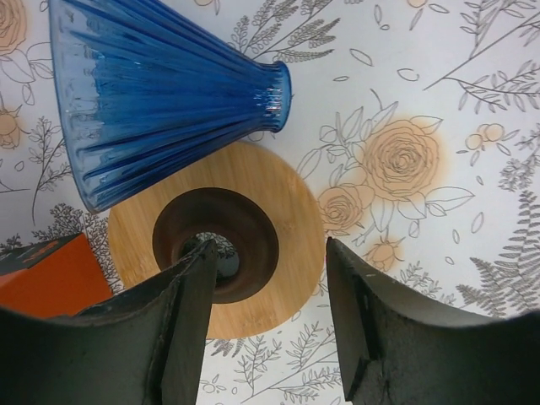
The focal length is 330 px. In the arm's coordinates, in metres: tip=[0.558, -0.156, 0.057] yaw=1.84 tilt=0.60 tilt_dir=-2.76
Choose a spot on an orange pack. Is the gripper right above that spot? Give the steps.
Orange pack: at (42, 270)
Going straight down, the gripper lands at: (274, 226)
Offset right in the image ≈ -0.111 m
Offset up in the image ≈ -0.016 m
Image right, in the arm's axes = (cos(yaw), sin(yaw)) = (cos(1.84), sin(1.84)) = (-0.266, 0.964)
Image up, in the arm's axes = (-sin(yaw), cos(yaw)) = (-0.964, -0.266)
Move = offset right * image right + offset up * image up = -0.111 * (-0.266, 0.964) + (-0.016) * (-0.964, -0.266) = (0.045, -0.103) m
New position = tip + move = (0.558, -0.156) + (0.045, -0.103) = (0.603, -0.259) m
Length of the move = sqrt(0.045^2 + (-0.103)^2) = 0.112 m
Lined up (within 0.02 m)? 0.112 >= 0.02, so no
